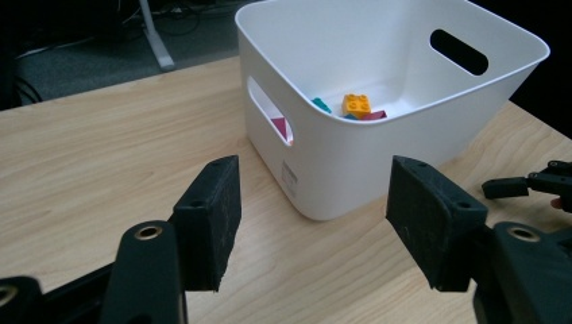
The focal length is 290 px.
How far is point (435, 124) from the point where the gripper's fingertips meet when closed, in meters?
0.165

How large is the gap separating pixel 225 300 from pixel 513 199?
1.111 ft

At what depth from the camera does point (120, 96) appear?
1.296ft

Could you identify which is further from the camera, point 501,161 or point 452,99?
point 501,161

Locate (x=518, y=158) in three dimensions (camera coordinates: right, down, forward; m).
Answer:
(0.307, -0.005, 0.383)

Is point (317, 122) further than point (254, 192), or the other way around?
point (254, 192)

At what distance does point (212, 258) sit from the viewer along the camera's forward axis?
7.4 cm

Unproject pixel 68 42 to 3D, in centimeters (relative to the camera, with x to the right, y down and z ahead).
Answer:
(-118.3, -65.0, 157.3)

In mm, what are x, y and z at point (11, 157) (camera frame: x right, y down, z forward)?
(-302, -6, 319)

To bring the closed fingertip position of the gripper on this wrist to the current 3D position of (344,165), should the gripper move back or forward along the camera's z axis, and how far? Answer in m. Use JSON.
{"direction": "forward", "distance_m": 0.101}

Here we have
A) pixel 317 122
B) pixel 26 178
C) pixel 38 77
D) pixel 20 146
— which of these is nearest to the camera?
pixel 317 122

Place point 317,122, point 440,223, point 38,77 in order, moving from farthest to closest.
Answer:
point 38,77, point 317,122, point 440,223

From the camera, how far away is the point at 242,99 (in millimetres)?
412

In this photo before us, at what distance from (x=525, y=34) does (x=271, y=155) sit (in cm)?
27.2

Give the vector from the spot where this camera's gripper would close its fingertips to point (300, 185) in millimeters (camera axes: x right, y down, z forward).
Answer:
(3, 13, 144)

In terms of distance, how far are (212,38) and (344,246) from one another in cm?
175.1

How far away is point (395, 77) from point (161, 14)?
74.45 inches

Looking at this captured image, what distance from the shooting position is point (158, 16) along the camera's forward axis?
6.061 ft

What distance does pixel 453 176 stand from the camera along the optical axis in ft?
1.166

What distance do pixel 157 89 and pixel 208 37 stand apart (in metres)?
1.517

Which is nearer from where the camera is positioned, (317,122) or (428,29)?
(317,122)

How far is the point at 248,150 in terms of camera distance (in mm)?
354

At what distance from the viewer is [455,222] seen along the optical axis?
6.8 cm

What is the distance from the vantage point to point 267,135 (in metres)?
0.282

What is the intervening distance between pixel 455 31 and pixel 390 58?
8.9 centimetres

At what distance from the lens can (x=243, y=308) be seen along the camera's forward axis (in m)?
0.245

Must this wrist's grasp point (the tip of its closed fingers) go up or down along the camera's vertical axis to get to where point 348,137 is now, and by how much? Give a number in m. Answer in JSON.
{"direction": "up", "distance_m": 0.024}
